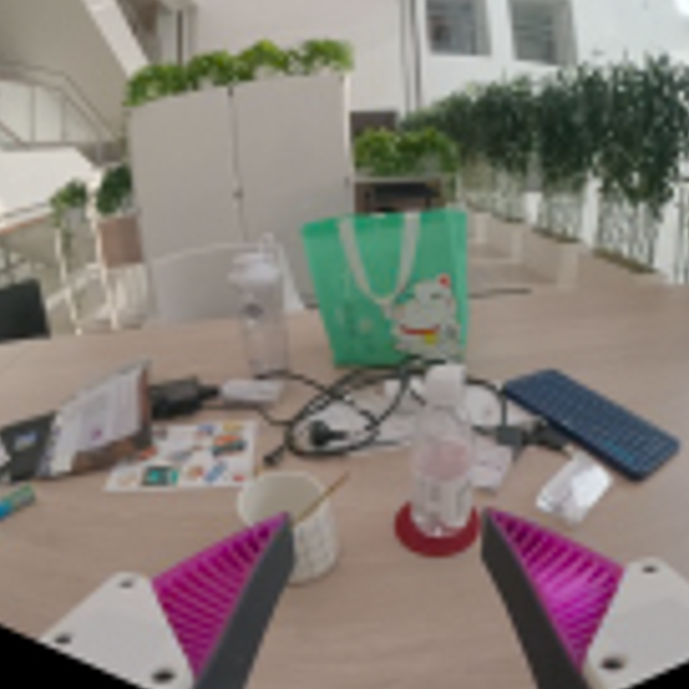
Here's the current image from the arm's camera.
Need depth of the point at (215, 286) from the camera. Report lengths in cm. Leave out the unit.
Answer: 114.8
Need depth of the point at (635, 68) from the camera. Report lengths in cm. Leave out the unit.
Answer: 184.9
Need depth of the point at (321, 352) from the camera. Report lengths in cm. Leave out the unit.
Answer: 85.4
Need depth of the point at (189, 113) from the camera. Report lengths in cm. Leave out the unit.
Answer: 249.2
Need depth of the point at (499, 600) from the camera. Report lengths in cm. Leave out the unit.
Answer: 32.4
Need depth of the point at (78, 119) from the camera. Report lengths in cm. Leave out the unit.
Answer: 445.0
